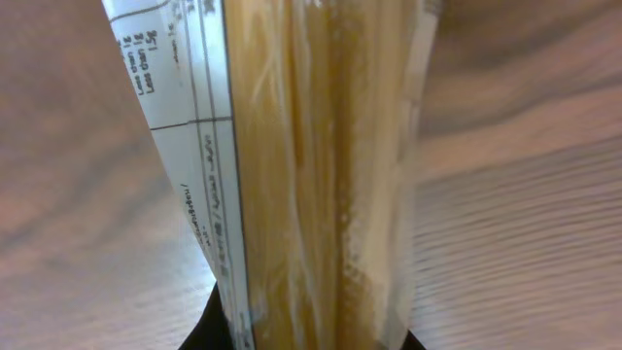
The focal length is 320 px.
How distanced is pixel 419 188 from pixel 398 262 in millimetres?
36

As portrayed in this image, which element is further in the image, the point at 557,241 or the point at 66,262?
the point at 66,262

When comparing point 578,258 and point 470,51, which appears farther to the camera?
point 578,258

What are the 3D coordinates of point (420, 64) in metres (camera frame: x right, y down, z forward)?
(0.042, -0.041, 0.118)

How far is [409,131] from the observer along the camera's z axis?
125 millimetres

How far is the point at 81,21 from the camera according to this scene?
0.399 feet

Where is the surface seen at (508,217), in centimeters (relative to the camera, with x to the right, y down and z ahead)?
(8.5, 1.9, 13.3)

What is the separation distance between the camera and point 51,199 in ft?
0.48

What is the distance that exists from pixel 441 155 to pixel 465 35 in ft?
0.15

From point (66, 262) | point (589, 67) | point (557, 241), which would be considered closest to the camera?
point (589, 67)

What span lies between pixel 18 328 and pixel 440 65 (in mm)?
246

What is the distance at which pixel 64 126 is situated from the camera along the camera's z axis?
0.13m

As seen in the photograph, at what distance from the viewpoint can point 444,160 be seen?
0.13 metres

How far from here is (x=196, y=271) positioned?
15.1 centimetres

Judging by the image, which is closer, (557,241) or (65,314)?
(557,241)

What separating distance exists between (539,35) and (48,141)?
0.20 meters

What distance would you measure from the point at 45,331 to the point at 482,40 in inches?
9.90

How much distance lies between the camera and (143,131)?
13.2 centimetres

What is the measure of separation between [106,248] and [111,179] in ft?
0.12

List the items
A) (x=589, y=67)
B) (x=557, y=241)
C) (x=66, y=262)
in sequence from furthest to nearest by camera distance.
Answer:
1. (x=66, y=262)
2. (x=557, y=241)
3. (x=589, y=67)

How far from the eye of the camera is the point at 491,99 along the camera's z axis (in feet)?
0.39

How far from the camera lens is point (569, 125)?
0.12 metres

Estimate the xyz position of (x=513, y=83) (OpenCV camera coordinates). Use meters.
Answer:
(0.077, -0.034, 0.118)
